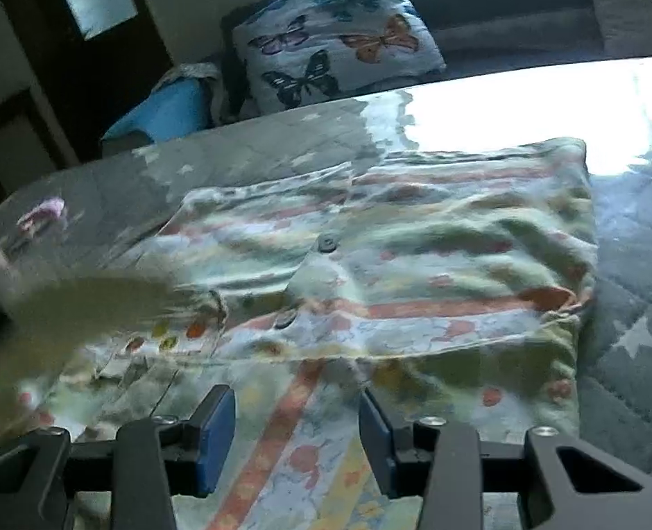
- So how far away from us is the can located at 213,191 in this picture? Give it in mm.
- Can not visible
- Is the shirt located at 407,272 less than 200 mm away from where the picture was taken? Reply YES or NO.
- NO
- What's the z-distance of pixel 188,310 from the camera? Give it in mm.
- ~319 mm
